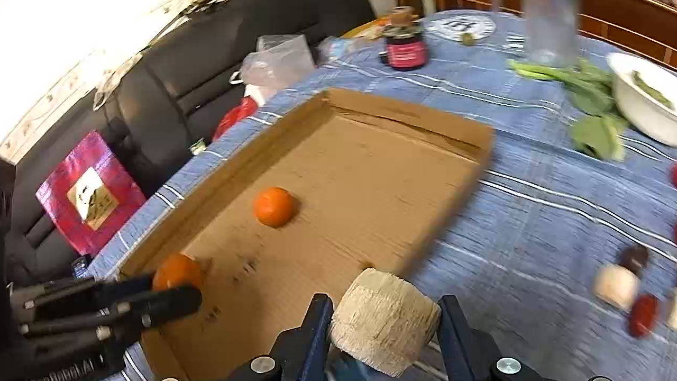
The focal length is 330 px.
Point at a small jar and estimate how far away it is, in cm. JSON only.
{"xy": [402, 35], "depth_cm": 38.6}
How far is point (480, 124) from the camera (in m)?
0.247
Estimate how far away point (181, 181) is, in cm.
33.1
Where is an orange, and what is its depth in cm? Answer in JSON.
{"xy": [273, 207], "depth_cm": 24.9}
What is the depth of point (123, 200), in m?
0.750
